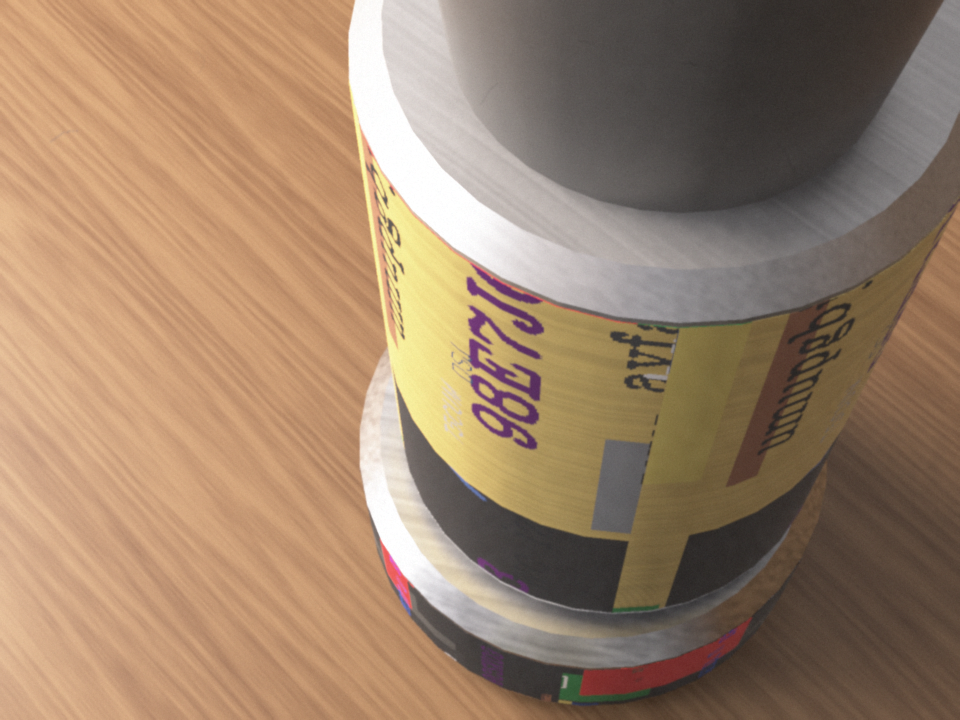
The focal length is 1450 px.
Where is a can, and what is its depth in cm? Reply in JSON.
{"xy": [630, 331], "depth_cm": 15.3}
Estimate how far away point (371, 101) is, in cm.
16.1
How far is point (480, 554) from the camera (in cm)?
23.9
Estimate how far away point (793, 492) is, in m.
0.217
